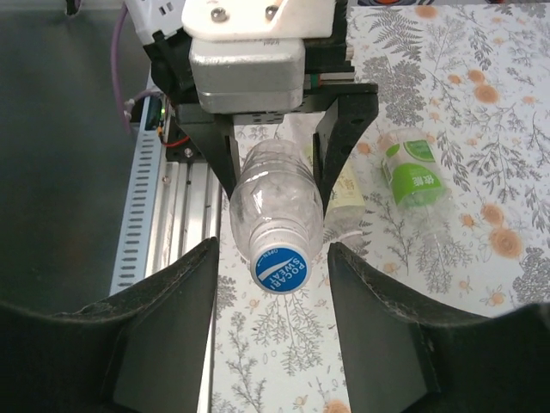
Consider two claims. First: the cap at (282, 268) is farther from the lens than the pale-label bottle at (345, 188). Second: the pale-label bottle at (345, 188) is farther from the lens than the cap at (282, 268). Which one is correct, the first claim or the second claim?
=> the second claim
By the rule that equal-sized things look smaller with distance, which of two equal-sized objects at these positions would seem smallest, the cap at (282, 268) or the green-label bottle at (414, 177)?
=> the green-label bottle
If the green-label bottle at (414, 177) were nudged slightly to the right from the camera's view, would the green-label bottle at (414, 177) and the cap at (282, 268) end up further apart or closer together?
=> further apart
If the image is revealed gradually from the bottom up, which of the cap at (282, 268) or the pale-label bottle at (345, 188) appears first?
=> the cap
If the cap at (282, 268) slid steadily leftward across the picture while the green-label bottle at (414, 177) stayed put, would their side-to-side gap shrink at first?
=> no
